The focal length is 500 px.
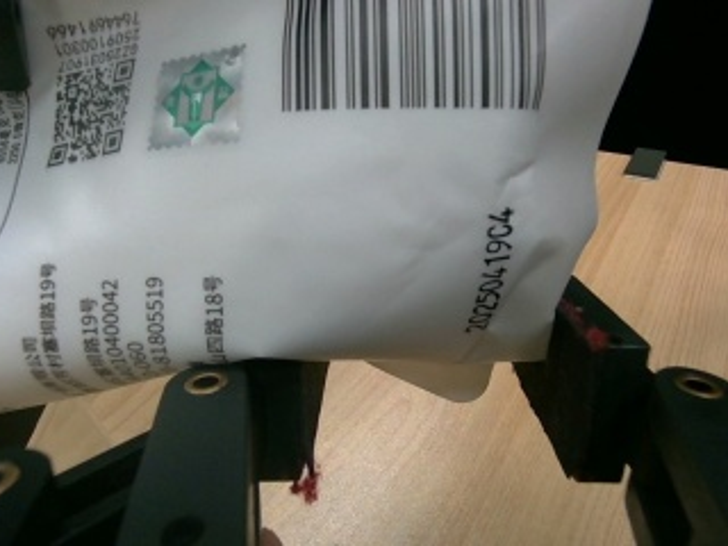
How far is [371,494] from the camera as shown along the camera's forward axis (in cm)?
16.7

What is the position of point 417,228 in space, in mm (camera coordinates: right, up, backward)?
(7, 5, -61)

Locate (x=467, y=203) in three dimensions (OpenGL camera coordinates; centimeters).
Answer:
(1.3, 0.9, -6.1)

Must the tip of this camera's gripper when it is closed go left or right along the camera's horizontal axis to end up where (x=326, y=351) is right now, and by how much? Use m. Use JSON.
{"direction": "left", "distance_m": 0.017}

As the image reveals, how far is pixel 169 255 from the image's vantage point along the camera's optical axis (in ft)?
0.201

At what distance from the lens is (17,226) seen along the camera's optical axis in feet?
0.235

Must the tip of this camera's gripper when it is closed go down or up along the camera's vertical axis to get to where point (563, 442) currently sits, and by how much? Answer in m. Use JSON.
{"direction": "down", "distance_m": 0.020}

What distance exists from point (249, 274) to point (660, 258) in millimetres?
260

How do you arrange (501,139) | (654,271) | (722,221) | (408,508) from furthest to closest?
(722,221), (654,271), (408,508), (501,139)

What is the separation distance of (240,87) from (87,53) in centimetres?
2.2

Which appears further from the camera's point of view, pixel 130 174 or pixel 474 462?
pixel 474 462

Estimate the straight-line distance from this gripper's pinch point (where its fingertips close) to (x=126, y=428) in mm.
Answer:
149

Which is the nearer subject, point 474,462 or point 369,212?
point 369,212

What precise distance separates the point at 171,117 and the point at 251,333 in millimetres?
29

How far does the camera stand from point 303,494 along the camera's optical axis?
0.170 m

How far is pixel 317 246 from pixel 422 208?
0.014 meters

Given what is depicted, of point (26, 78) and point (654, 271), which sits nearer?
point (26, 78)

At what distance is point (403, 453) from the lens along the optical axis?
179 millimetres

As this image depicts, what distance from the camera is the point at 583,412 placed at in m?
0.072

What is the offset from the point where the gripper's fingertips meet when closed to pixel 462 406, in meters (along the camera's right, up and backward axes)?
(0.027, -0.045, -0.080)

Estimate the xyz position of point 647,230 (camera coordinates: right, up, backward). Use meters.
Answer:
(0.162, 0.024, -0.278)

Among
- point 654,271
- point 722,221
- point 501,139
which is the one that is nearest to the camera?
point 501,139

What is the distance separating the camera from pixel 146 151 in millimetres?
62

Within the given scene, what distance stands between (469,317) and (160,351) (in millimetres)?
41

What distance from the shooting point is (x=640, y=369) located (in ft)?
0.223

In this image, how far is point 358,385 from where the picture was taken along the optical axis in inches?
8.15

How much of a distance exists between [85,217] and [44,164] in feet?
0.044
